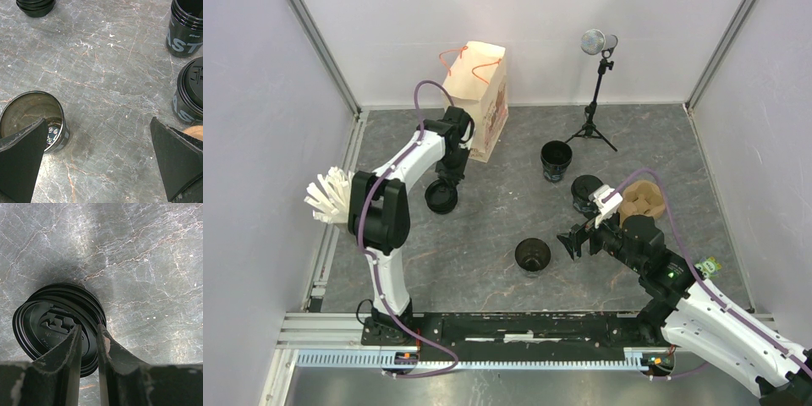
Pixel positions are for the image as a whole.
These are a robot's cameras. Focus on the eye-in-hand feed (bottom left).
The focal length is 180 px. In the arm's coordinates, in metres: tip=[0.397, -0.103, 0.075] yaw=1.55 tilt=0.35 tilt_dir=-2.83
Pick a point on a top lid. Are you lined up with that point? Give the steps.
Top lid: at (44, 325)
Going straight down, the gripper lands at: (92, 310)
Offset right in the image ≈ -0.048 m
Offset up in the image ≈ -0.018 m
Image right, in the arm's axes = (cos(yaw), sin(yaw)) = (cos(1.55), sin(1.55)) = (0.021, 1.000)
Image up, in the arm's axes = (-sin(yaw), cos(yaw)) = (-1.000, 0.021)
Move = offset right × image right + offset up × image up = -0.048 × (0.021, 1.000) + (-0.018) × (-1.000, 0.021) = (0.017, -0.048) m
Goal = tip + move = (0.397, -0.103) + (0.017, -0.048) = (0.414, -0.151) m
Length of the move = √(0.017² + (-0.048)²) = 0.051 m
Lined up (within 0.02 m)? 0.051 ≥ 0.02, so no
